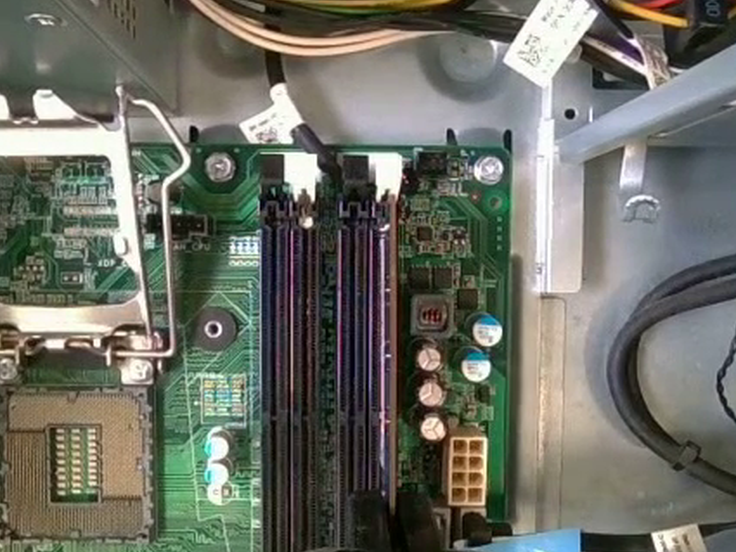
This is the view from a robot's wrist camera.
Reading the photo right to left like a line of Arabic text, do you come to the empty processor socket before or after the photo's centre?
after
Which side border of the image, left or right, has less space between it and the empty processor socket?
left
